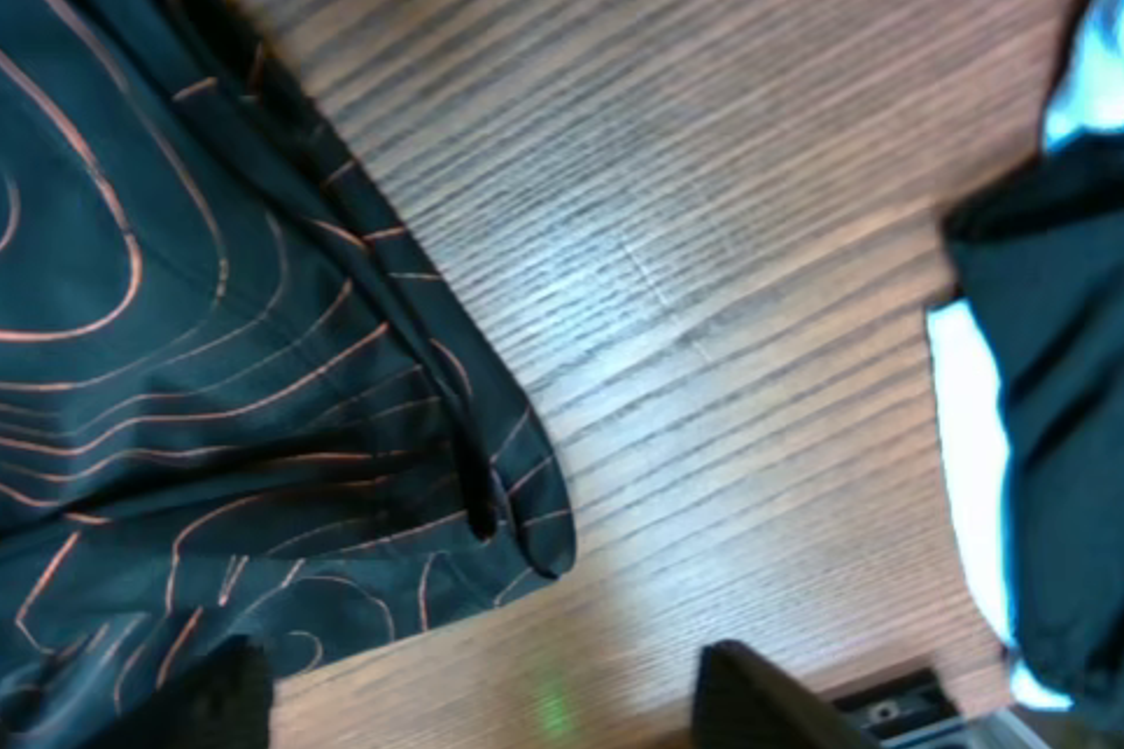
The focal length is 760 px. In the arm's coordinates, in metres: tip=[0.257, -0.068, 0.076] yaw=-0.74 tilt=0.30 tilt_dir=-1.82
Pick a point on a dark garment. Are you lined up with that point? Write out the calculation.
Dark garment: at (143, 430)
Where the gripper would land: (427, 328)
Offset right in the image ≈ -0.060 m
Offset up in the image ≈ -0.020 m
Image right, in the arm's axes = (cos(yaw), sin(yaw)) = (cos(-0.74), sin(-0.74)) = (0.738, -0.674)
Image up, in the arm's axes = (-sin(yaw), cos(yaw)) = (0.674, 0.738)
Move = offset right * image right + offset up * image up = -0.060 * (0.738, -0.674) + (-0.020) * (0.674, 0.738) = (-0.058, 0.026) m
Goal = tip + move = (0.257, -0.068) + (-0.058, 0.026) = (0.199, -0.042) m
Length of the move = sqrt((-0.058)^2 + 0.026^2) = 0.064 m
Lined up (within 0.02 m)? 0.064 >= 0.02, so no
